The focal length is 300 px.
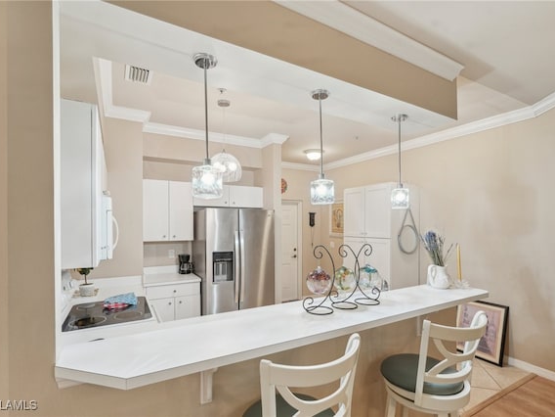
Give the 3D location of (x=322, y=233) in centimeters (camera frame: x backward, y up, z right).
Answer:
(-627, -53, 97)

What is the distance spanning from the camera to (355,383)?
1.79 m

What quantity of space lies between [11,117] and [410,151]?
454 cm

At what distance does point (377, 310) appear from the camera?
1645 millimetres

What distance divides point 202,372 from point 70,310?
1.71 meters

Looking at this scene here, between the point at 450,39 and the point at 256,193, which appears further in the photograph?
the point at 256,193

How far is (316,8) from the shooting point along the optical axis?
1515 mm

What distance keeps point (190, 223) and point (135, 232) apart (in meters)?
0.71

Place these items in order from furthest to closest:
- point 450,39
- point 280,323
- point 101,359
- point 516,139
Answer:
point 516,139
point 450,39
point 280,323
point 101,359

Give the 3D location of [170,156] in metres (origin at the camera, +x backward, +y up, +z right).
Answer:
(-3.99, 0.70, -1.42)

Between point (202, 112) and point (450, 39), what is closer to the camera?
point (450, 39)

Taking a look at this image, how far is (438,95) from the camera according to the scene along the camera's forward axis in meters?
2.10

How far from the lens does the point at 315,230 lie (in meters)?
6.27

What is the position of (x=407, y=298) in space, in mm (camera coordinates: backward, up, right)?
(-1935, -587, 857)

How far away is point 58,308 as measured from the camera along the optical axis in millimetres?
1037

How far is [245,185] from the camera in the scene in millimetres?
4951

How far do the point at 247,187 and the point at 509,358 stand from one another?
12.3ft

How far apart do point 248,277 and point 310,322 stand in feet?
8.41

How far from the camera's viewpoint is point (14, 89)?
98 cm

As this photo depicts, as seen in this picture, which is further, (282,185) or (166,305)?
(282,185)

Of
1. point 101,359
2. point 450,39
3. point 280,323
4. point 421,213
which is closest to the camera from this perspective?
point 101,359

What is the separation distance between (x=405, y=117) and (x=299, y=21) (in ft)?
3.59

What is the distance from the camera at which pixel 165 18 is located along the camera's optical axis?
47.9 inches
